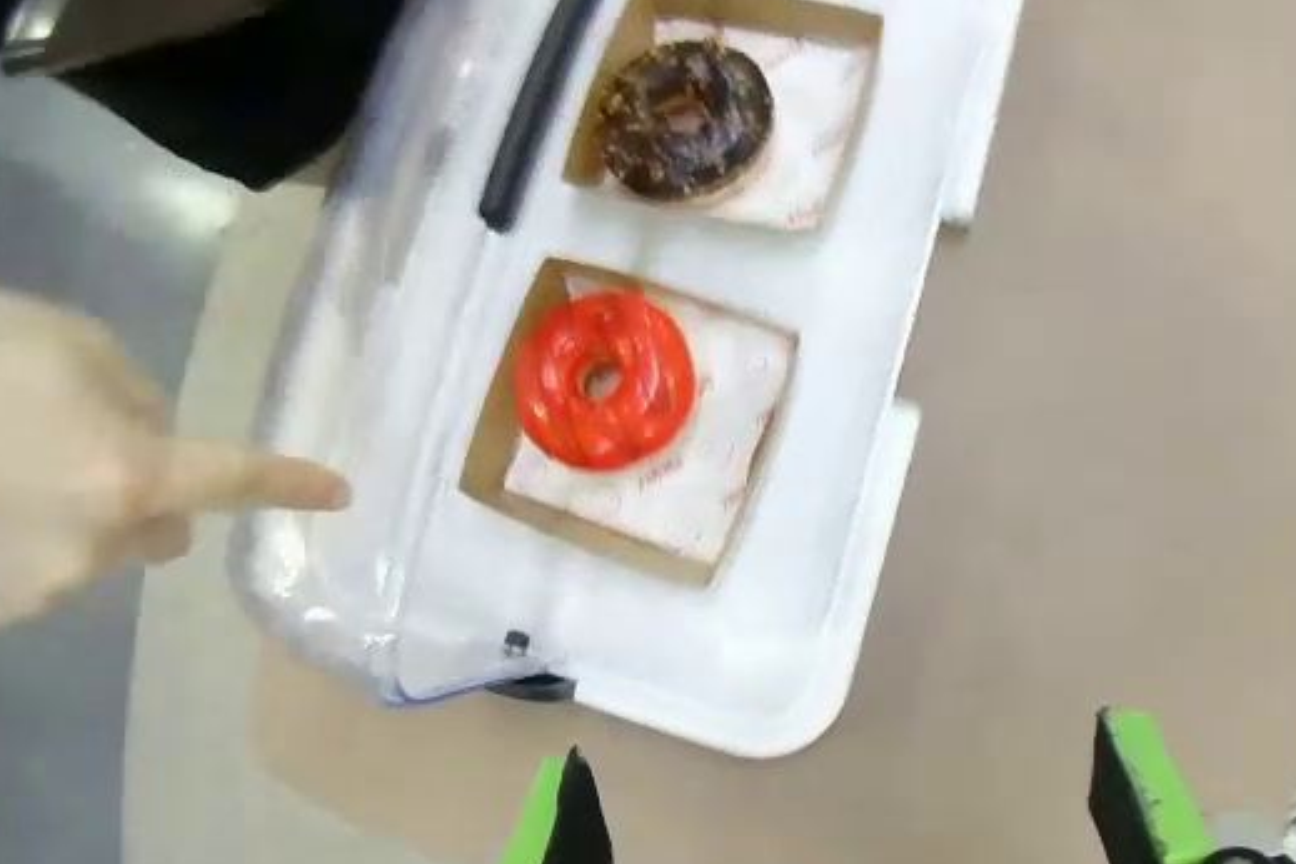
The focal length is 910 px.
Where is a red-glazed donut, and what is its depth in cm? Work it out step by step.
Position in the image: (618, 340)
Edge pixels: (515, 380), (695, 380)
Size in the image = 695 - 515 = 180 px
Actual size: about 8.5 cm
Distance from the camera = focal length * actual size / size in the image = 910 * 8.5 / 180 = 43.0 cm
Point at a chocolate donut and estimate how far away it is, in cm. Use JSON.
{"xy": [690, 113], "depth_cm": 42.1}
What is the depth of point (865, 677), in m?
0.434
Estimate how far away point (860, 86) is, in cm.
44.8
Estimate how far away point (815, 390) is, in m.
0.439
